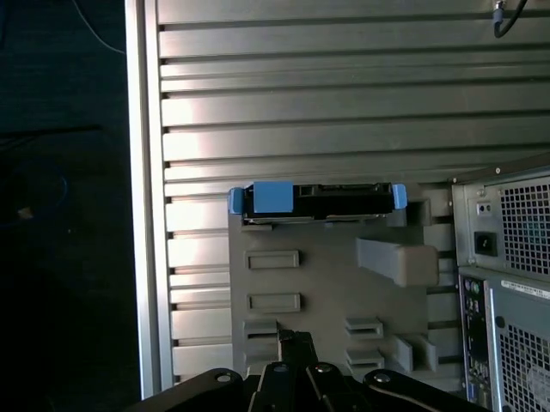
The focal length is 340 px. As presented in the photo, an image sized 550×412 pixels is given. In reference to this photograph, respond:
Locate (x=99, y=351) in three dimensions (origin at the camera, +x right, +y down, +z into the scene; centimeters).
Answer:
(-62.8, 50.4, 120.1)

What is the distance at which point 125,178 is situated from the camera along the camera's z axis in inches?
48.17

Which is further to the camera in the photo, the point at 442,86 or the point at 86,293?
the point at 86,293

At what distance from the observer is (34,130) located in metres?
1.111

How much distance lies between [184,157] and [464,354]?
1.248ft

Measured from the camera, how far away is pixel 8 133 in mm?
1052

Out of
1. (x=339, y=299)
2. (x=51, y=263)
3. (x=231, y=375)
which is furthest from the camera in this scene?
(x=51, y=263)

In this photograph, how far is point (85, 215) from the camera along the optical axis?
3.984 feet

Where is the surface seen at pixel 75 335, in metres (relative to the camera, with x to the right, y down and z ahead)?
(-0.713, 0.445, 1.199)

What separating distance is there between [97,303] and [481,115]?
1.273 m

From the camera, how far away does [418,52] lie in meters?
0.393

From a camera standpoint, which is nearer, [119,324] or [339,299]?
[339,299]

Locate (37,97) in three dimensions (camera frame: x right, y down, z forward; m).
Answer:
(-0.871, -0.414, 1.230)

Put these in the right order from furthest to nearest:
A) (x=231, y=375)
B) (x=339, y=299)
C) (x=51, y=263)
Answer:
(x=51, y=263)
(x=339, y=299)
(x=231, y=375)

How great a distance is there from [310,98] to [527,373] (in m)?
0.335

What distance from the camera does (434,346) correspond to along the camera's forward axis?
0.339 metres

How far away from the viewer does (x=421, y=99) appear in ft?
1.285

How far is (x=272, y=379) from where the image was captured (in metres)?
0.101

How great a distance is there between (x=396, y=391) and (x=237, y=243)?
11.31 inches

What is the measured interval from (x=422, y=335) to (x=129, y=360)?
1145 mm

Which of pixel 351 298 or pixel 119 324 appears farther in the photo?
pixel 119 324

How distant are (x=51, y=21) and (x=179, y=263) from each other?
1357 mm

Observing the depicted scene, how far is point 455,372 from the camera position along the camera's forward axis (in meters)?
0.381
